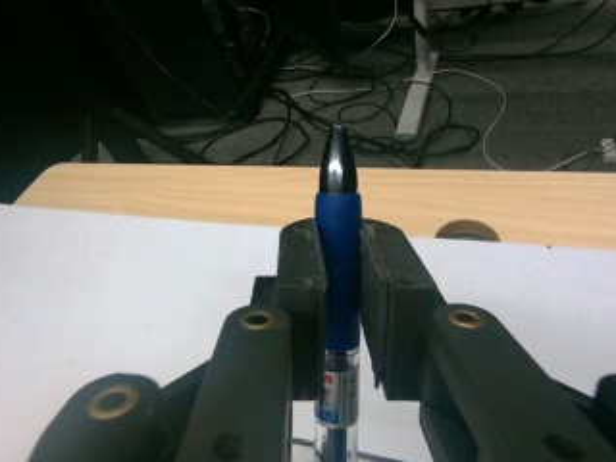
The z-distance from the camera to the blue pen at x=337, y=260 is 9.7 cm.
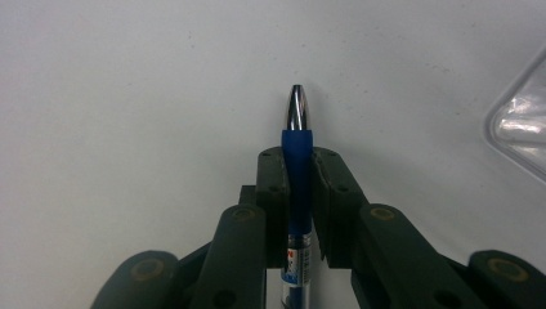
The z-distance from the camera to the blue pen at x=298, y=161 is 9.4 cm.
